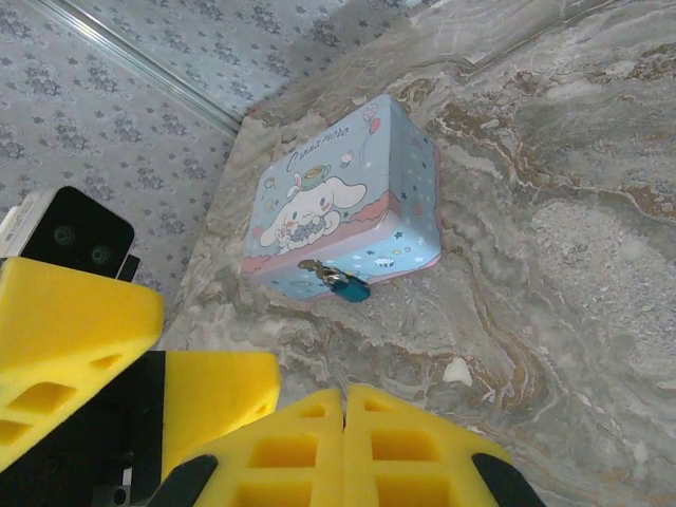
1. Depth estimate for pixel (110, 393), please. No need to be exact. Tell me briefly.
Roughly 6in.
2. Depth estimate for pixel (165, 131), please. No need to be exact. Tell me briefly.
Roughly 29in.
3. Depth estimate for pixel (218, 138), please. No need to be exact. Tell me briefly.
Roughly 31in.
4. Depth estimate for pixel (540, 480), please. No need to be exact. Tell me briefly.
Roughly 9in.
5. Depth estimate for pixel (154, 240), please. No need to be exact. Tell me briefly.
Roughly 28in.
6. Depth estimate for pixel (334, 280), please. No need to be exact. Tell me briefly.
Roughly 14in.
